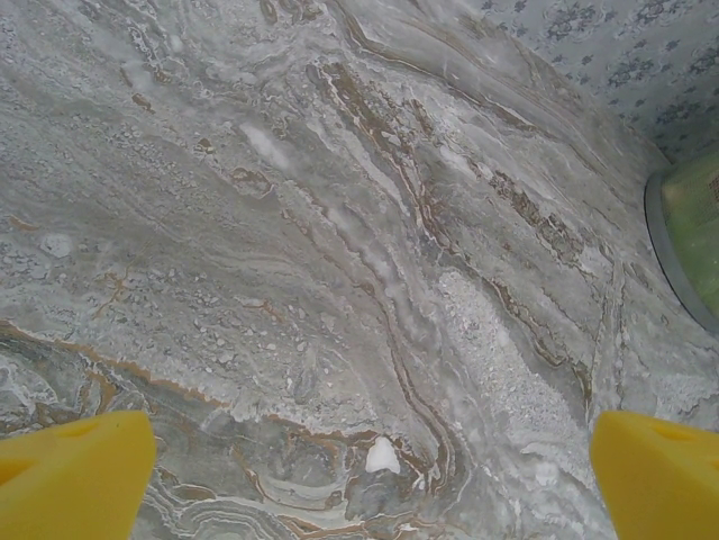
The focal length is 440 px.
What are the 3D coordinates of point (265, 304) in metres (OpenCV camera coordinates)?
(-0.049, 0.017, 0.218)

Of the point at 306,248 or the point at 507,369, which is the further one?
the point at 507,369

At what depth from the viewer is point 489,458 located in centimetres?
26.7

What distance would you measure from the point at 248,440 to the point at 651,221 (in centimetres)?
49.6

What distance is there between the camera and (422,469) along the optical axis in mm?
239

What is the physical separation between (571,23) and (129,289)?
0.50 meters

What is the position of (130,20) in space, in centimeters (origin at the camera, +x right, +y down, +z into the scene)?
(-12.0, -12.8, 22.4)

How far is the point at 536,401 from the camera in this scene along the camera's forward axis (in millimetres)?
305

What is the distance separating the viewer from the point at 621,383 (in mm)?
371

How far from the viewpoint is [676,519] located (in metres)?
0.07

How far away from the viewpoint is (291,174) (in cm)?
25.0

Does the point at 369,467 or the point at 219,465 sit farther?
the point at 369,467

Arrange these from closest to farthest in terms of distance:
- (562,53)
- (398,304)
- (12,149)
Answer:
(12,149) → (398,304) → (562,53)

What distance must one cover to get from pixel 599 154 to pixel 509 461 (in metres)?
0.36

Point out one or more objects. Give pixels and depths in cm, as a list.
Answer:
- small white chip (382, 455): 22.8 cm

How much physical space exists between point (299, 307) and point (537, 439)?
0.19 meters

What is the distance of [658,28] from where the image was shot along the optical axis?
0.47 m

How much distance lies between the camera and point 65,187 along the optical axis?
0.18 metres
